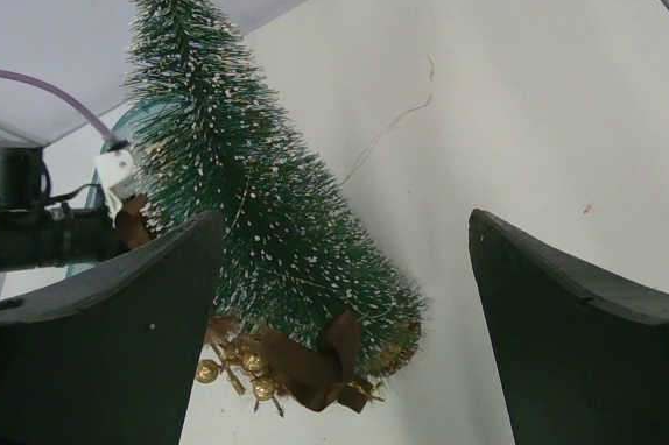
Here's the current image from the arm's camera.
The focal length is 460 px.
> If the photo is revealed on screen with an upward wipe, which of the tree @ <222, 148> or the gold ball @ <206, 374> shows up first?
the gold ball
> In a left-right flipped copy of this image, is the gripper to the right or left of the gold ball @ <206, 374>?
left
